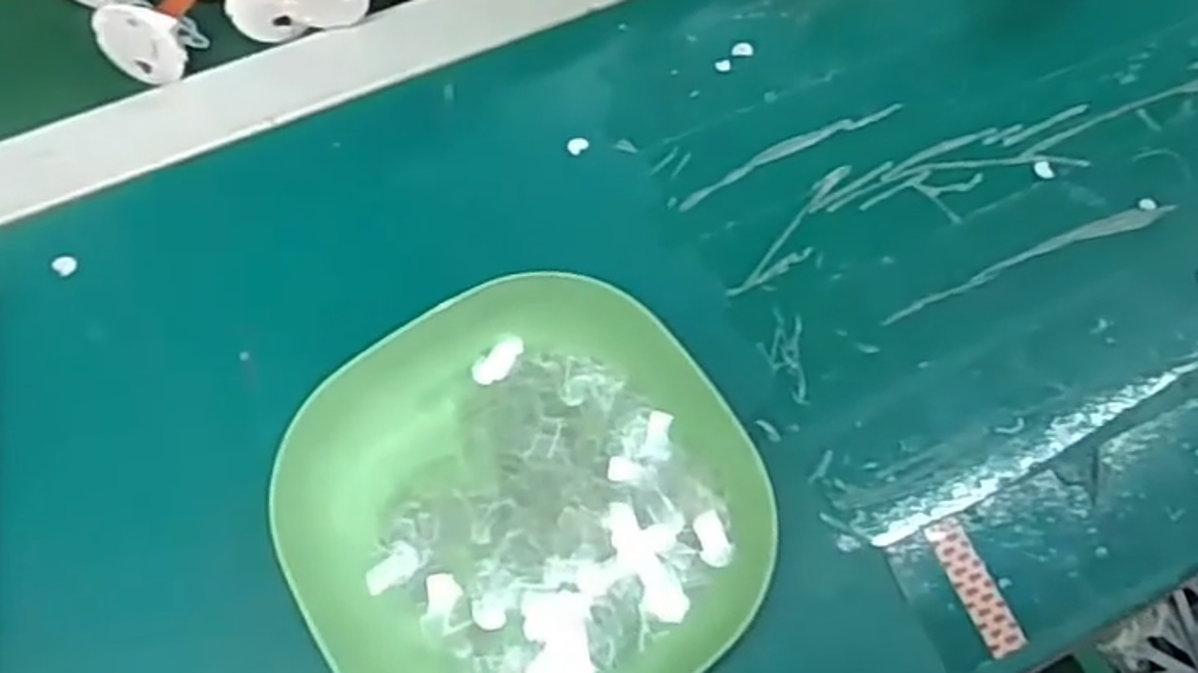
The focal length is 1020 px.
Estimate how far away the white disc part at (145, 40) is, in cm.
42.2
